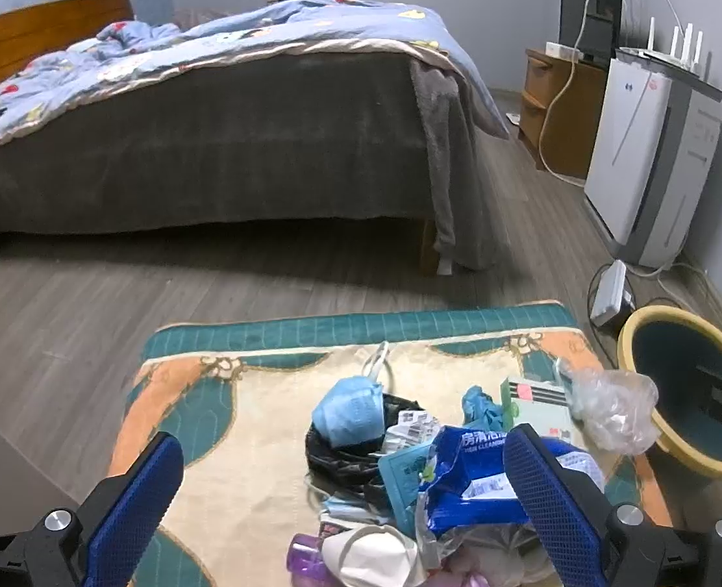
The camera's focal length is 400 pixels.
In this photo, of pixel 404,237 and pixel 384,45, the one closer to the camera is pixel 384,45.
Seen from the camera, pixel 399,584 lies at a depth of nineteen centimetres.
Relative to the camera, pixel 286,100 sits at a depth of seventy-three centimetres.
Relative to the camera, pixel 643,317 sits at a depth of forty-two centimetres.
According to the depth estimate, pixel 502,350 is forty-one centimetres from the camera.
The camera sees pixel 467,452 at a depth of twenty-five centimetres.
